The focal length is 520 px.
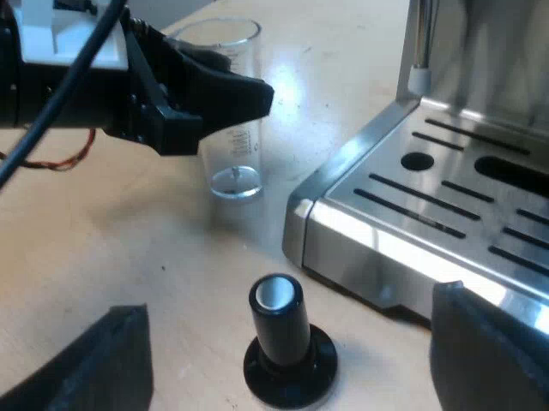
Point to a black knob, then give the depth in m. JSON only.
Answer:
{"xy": [282, 337], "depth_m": 0.240}

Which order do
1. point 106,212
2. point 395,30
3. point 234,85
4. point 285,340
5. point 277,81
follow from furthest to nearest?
1. point 395,30
2. point 277,81
3. point 106,212
4. point 234,85
5. point 285,340

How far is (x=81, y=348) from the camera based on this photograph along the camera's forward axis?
0.09 metres

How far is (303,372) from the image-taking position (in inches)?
10.29

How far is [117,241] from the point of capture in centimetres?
37.0

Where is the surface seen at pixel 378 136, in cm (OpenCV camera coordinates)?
(6.1, -5.0, 33.2)

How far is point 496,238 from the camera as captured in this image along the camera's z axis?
259mm

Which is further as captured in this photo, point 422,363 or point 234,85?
point 234,85

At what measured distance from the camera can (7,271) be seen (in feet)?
1.19

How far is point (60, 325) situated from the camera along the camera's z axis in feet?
1.06

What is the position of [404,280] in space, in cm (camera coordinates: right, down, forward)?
(6.2, 3.3, 26.7)

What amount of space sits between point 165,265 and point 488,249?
0.659 feet

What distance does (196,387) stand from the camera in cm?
28.1

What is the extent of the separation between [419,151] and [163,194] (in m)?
0.19

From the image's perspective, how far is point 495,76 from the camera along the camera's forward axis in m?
0.31

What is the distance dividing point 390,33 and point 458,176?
29.7cm

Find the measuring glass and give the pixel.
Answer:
[233, 163]

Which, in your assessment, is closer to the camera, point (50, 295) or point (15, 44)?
point (15, 44)

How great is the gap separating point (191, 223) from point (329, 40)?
10.95 inches
